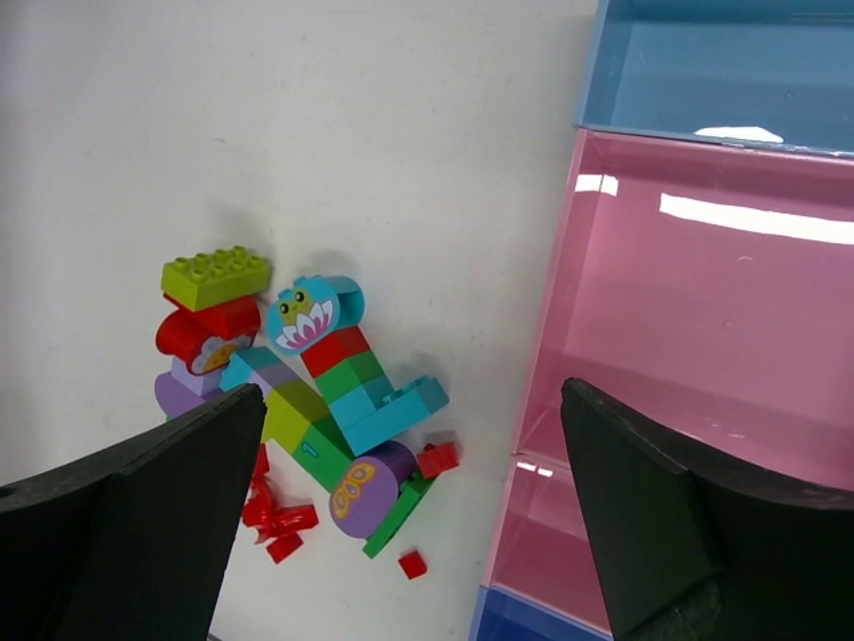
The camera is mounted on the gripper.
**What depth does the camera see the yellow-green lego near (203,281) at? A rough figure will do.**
33 cm

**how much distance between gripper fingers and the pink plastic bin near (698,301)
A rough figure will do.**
19 cm

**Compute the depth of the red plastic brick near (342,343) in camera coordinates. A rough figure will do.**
34 cm

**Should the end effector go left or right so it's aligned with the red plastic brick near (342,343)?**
left

